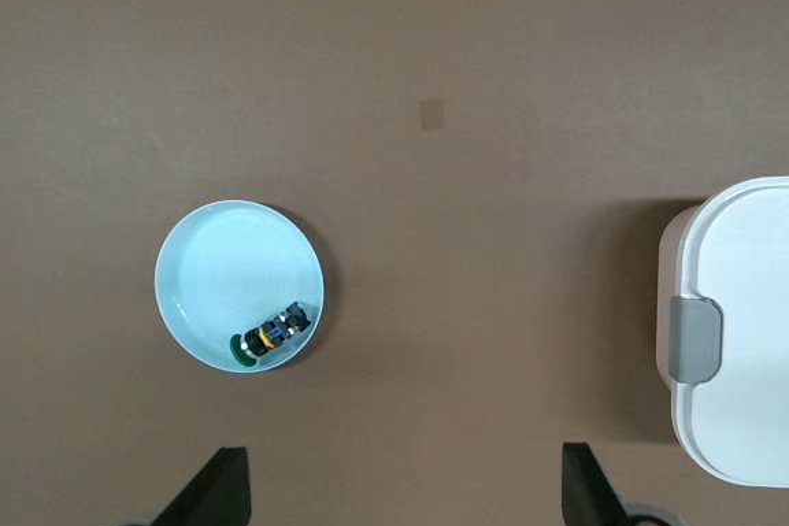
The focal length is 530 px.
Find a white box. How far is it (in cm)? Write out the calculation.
Position in the image: (781, 333)
Edges: (766, 177), (766, 486)
Span in pixels = 486 - 177 = 309 px
Real span ≈ 23.2 cm
Depth = focal length · real span / span in pixels = 530 · 23.2 / 309 = 39.8 cm
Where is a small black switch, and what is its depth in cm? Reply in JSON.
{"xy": [274, 333], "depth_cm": 53.6}
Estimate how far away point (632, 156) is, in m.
0.523
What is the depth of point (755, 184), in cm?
37.6
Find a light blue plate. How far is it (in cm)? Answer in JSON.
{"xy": [219, 281], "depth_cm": 57.4}
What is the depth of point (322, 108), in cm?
54.3
